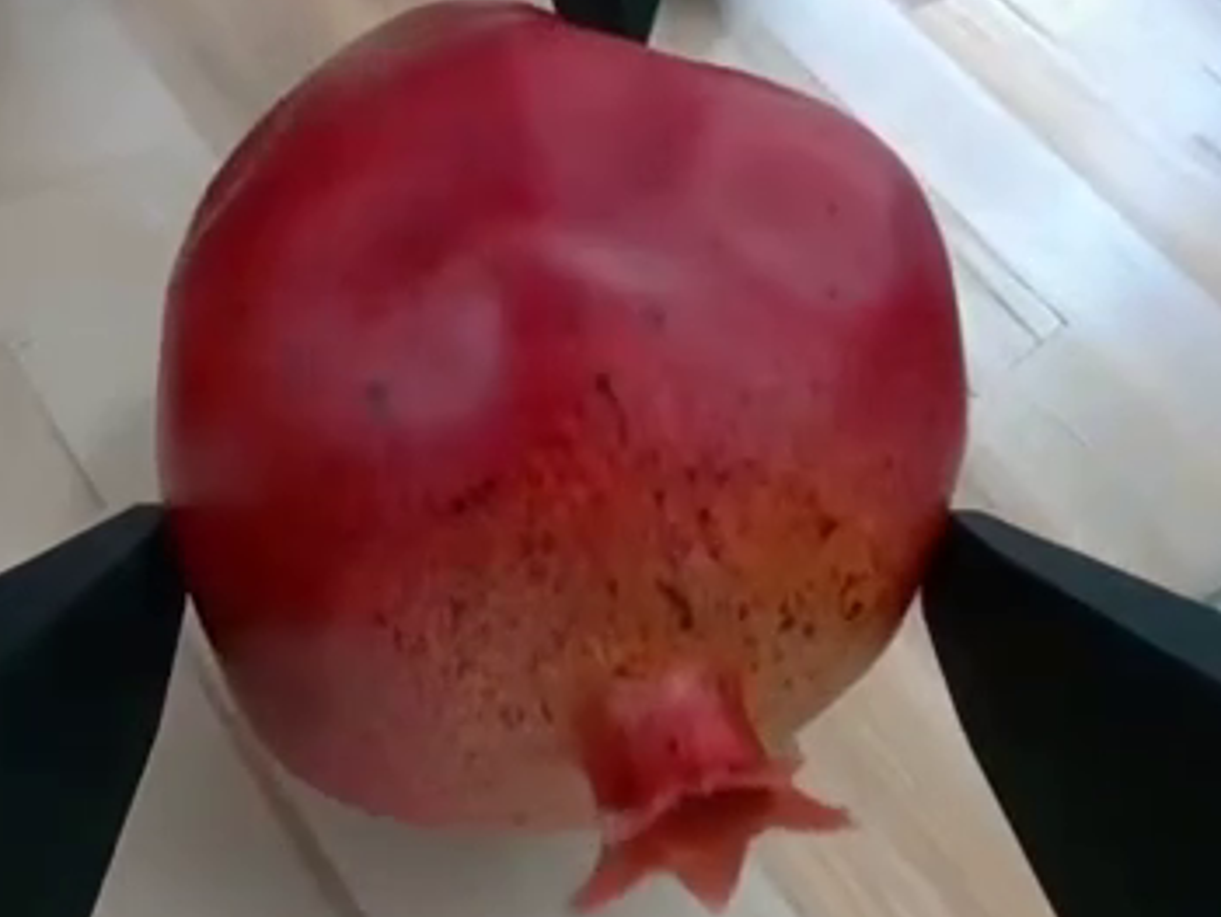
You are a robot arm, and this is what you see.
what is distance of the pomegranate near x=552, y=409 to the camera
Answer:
Its depth is about 3.1 in.
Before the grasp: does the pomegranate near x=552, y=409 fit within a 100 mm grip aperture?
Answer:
Yes.
